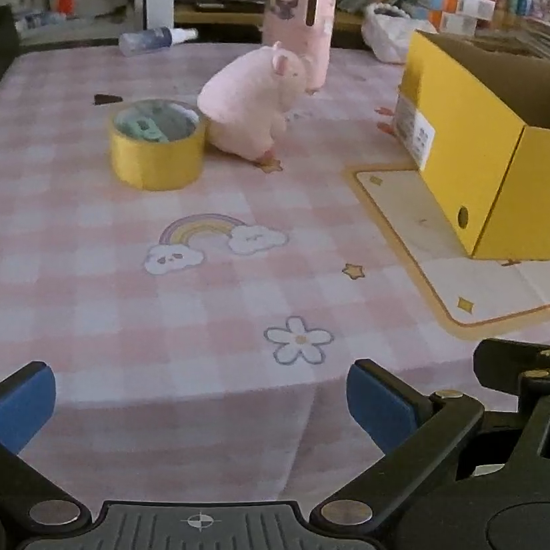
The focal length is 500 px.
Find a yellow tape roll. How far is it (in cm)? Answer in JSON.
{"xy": [158, 137], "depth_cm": 40.8}
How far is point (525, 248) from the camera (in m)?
0.346
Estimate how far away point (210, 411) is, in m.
0.264
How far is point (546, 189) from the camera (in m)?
0.307
